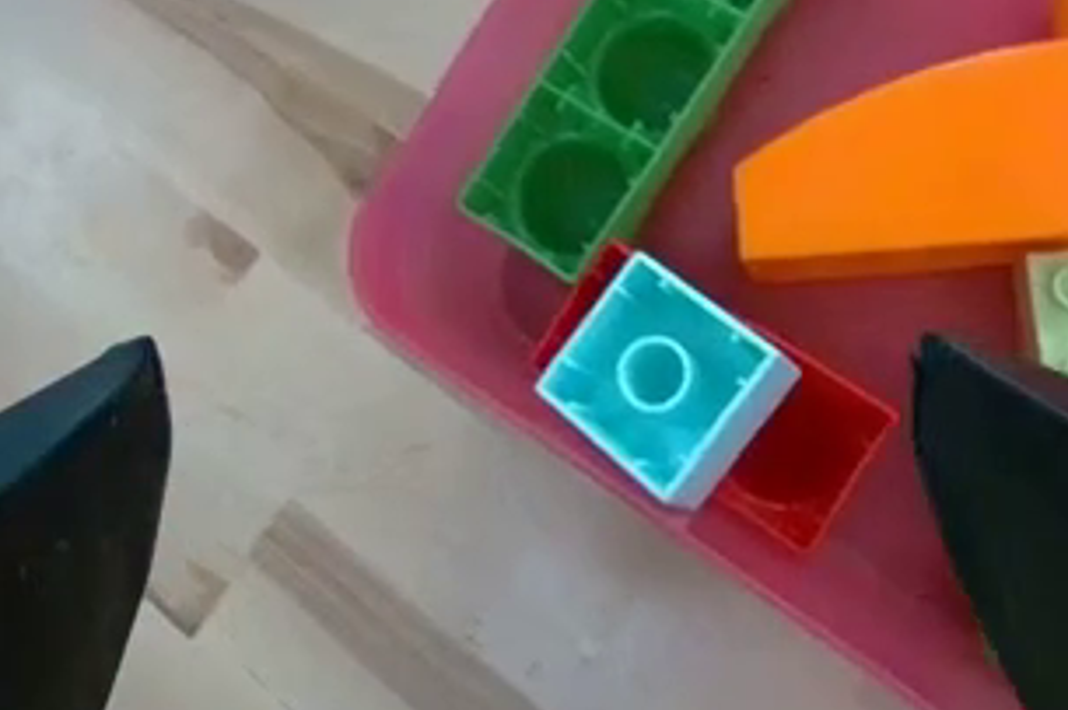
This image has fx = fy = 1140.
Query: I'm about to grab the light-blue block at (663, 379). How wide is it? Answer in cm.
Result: 3.5
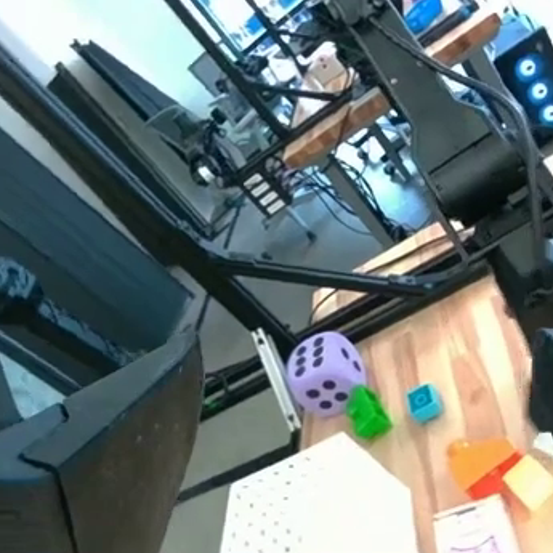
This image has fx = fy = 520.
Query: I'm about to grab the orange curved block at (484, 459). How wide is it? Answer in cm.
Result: 3.7
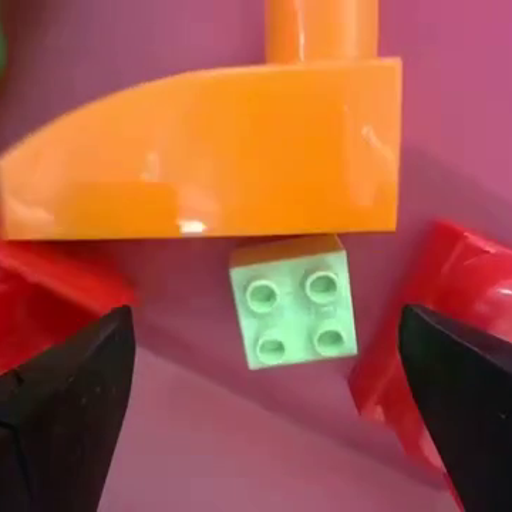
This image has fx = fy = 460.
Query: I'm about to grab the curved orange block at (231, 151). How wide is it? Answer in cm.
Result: 3.7
